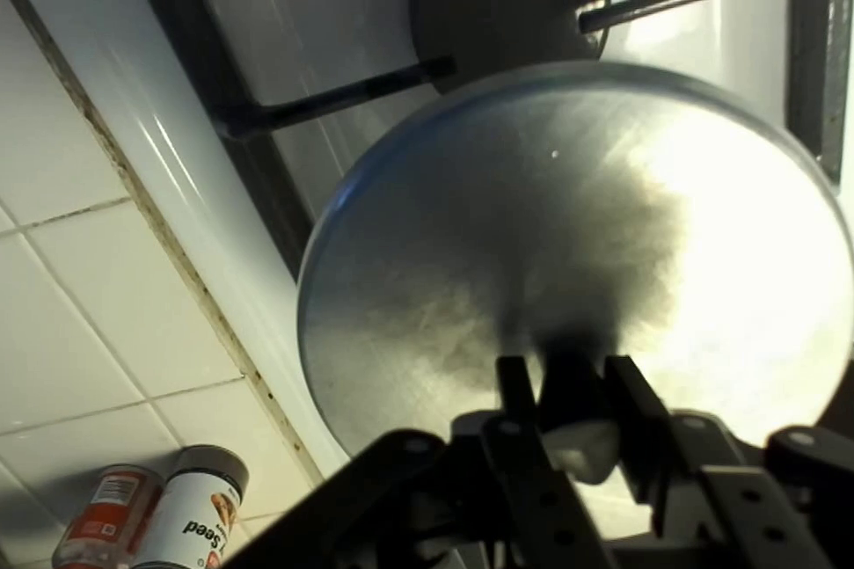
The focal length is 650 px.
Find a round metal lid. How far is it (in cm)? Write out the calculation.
Pixel: (583, 207)
Endpoints: (304, 261), (849, 247)
Apparent size = sqrt((849 - 304)**2 + (261 - 247)**2) = 545 px
True size ~ 12.8 cm
Depth = focal length * true size / apparent size = 650 * 12.8 / 545 = 15.3 cm
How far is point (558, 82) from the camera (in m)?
0.13
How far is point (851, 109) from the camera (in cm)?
28.8
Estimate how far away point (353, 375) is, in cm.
17.3
